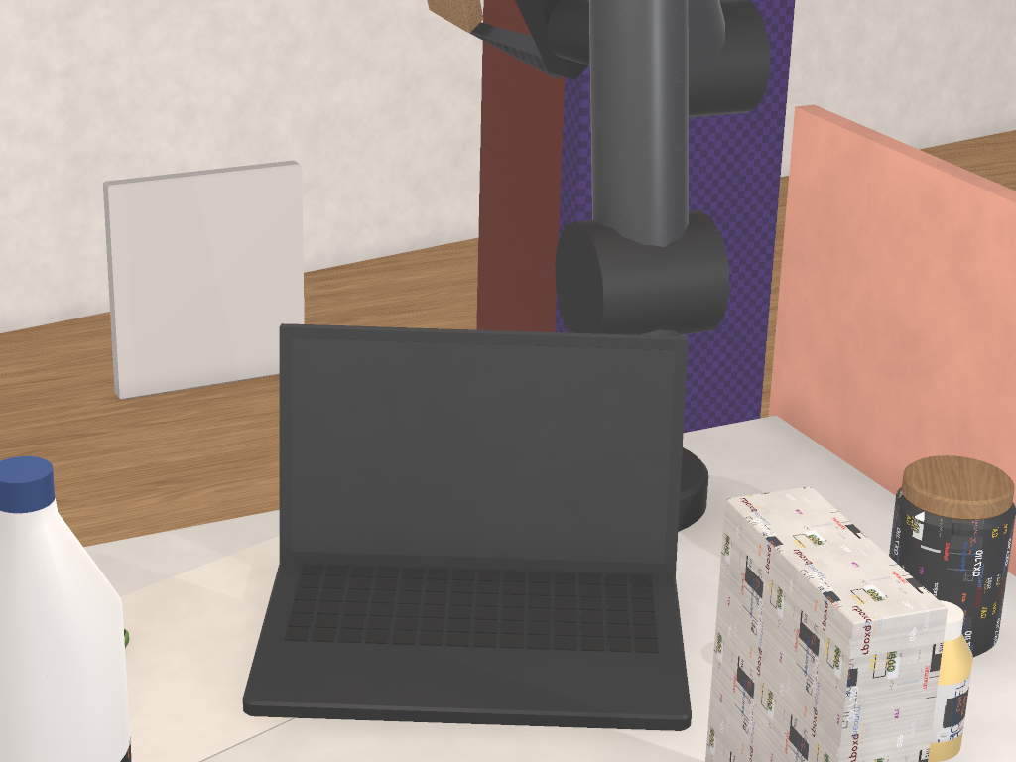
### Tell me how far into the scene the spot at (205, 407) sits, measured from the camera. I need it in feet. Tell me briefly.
The spot at (205, 407) sits 12.9ft from the camera.

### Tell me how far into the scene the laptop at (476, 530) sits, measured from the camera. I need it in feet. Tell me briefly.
The laptop at (476, 530) sits 4.9ft from the camera.

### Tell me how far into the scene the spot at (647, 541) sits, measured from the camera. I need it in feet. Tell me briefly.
The spot at (647, 541) sits 4.9ft from the camera.

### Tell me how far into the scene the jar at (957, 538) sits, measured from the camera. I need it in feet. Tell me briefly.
The jar at (957, 538) sits 4.5ft from the camera.

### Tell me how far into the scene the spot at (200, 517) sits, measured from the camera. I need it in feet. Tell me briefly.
The spot at (200, 517) sits 11.5ft from the camera.

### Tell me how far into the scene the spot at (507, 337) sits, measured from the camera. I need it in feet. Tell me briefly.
The spot at (507, 337) sits 4.7ft from the camera.

